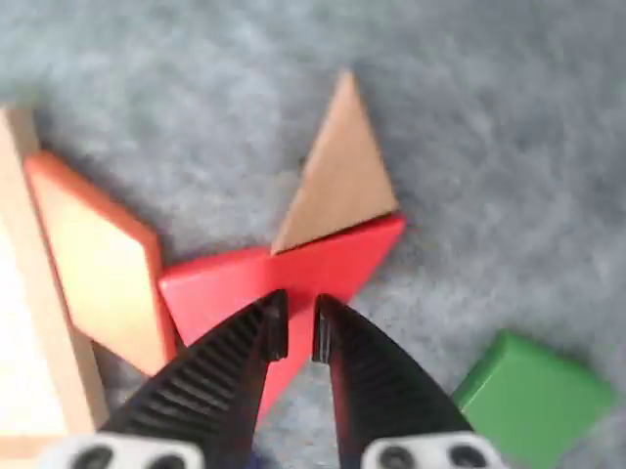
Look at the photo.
The camera is separated from the tan triangle near (337, 180) by 106 mm.
From the lens, the orange parallelogram near (99, 265) is about 116 mm away.
From where the picture was taken, the red triangle near (333, 258) is about 117 mm away.
The distance separating the orange parallelogram near (99, 265) and the tan triangle near (337, 180) is roughly 66 mm.
In camera coordinates, point (302, 322) has a depth of 125 mm.
